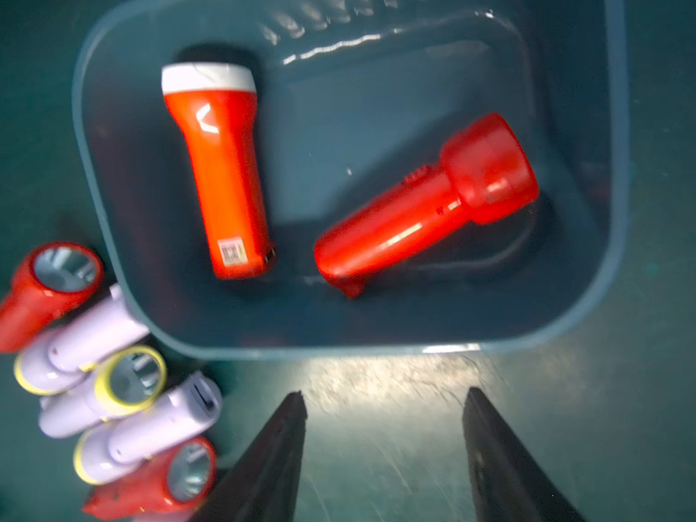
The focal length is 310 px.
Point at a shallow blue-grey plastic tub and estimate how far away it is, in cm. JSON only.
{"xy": [100, 193], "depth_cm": 15.9}
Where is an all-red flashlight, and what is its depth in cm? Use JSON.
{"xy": [425, 212], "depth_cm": 15.9}
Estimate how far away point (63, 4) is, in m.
0.222
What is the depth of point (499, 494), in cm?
7.3
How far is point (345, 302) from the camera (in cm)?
18.2
